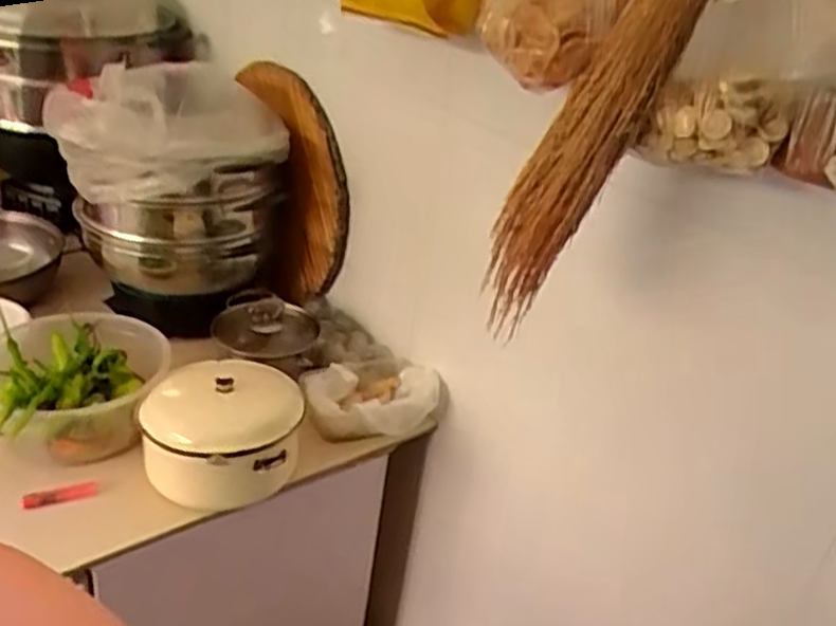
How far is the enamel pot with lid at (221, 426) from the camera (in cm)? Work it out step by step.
Opposite edges: (137, 420), (302, 420)
Actual size ≈ 20.2 cm
Apparent size = 302 − 137 = 165 px
Focal length ≈ 790 px
Distance from the camera = focal length × actual size / apparent size = 790 × 20.2 / 165 = 96.7 cm
